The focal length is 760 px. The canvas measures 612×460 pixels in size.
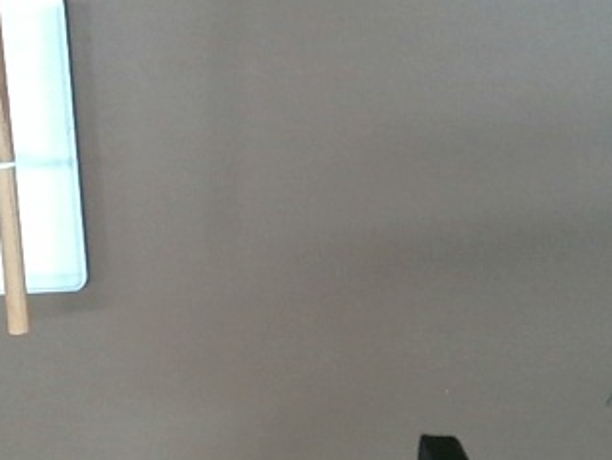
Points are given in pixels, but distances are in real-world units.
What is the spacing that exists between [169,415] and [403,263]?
237mm

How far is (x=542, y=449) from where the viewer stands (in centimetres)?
69.0

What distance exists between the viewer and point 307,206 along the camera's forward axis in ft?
2.038

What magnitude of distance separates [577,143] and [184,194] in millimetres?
323

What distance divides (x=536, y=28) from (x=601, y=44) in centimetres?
5.5

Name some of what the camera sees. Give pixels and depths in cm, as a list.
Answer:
- small white rack (45, 149): 57.7 cm
- brown table (433, 10): 59.9 cm

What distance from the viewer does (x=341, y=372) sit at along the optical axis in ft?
2.149

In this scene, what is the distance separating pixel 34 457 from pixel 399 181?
0.389 m

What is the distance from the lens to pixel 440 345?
0.659 m

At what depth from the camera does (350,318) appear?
2.118 feet

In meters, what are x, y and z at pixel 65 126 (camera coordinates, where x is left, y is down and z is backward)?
(0.188, -0.081, -0.576)

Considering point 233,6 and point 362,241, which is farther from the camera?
point 362,241

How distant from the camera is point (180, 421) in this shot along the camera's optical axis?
64.9 centimetres

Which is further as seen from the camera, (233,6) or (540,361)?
(540,361)

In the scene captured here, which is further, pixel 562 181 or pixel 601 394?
pixel 601 394

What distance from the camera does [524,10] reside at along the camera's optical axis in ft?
1.992

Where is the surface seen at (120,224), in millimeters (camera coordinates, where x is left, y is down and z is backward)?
(151, -5, -607)

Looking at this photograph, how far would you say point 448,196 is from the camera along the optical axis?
0.633 meters
